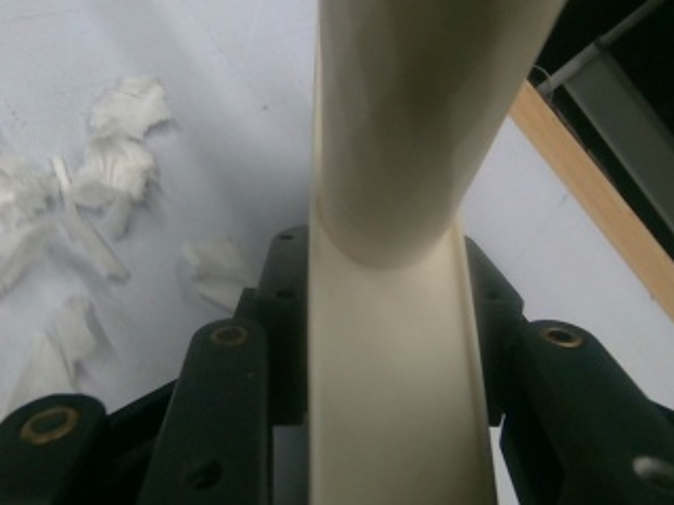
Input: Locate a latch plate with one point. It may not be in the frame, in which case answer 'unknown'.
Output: unknown
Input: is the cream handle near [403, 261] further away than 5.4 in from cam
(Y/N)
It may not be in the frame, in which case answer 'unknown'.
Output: N
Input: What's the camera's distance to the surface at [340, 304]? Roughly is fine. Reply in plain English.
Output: The surface at [340, 304] sits about 3 in away.
